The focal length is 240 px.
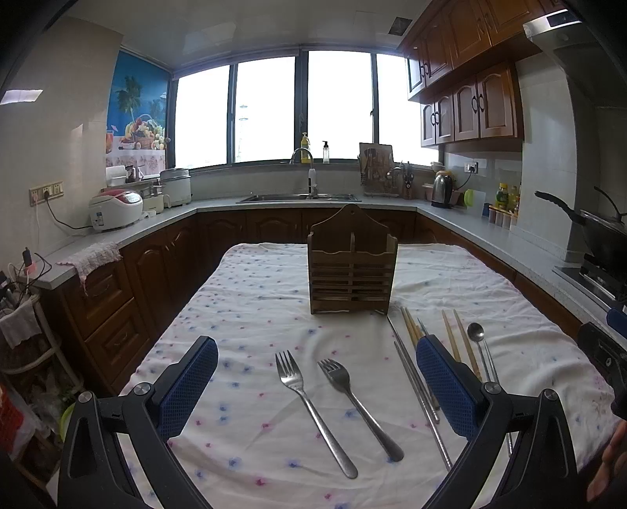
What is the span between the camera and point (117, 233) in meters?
0.902

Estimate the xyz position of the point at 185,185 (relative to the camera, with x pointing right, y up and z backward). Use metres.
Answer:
(-1.023, 0.643, -1.616)

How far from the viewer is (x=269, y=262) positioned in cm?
64.6

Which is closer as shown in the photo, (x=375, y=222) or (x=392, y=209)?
(x=375, y=222)

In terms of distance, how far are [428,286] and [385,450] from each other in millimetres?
403

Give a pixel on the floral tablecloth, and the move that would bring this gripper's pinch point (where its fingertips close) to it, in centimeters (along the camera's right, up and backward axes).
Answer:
(254,305), offset (-11.7, -3.9, -31.7)

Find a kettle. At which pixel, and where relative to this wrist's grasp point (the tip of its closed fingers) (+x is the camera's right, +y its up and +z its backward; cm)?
[443, 190], offset (83.2, 54.1, -124.7)

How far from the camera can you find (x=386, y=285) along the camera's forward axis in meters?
0.402

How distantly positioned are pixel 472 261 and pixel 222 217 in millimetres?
1385

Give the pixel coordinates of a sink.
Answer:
(299, 197)

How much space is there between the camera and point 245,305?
17.50 inches

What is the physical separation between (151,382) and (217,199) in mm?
1821

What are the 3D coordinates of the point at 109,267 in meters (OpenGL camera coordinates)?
(-0.838, -0.001, -0.711)

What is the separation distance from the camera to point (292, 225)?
146.7cm

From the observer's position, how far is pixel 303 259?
25.99 inches

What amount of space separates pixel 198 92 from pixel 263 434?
263.3 cm

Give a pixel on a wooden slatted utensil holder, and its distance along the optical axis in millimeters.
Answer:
(352, 263), 389 millimeters

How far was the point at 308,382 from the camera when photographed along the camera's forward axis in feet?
0.917

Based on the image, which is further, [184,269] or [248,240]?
[248,240]

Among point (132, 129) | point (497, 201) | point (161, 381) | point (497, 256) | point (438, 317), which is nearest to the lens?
point (161, 381)

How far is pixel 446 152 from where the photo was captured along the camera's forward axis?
6.035ft
